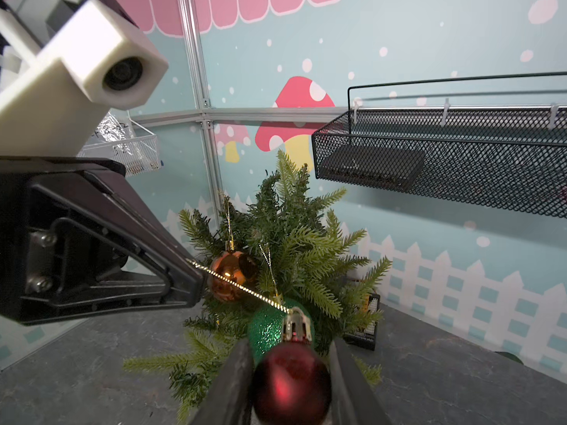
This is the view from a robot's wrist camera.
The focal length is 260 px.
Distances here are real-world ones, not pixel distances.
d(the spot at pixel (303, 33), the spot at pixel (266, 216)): 19.9 inches
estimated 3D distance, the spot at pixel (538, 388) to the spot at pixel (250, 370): 25.6 inches
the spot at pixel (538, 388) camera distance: 17.7 inches
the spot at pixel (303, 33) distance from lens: 23.4 inches
